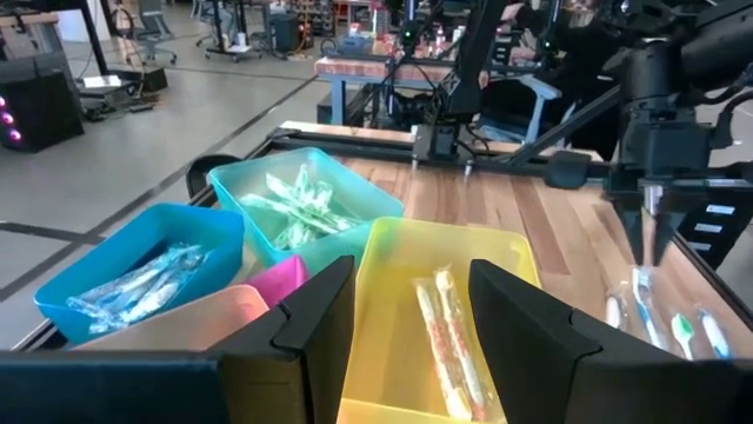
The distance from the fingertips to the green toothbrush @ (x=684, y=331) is 449 mm.
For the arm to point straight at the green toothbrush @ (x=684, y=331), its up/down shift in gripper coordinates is 201 mm down.
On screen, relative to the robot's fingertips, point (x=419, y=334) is lower.
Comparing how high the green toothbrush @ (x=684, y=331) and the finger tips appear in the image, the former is lower.
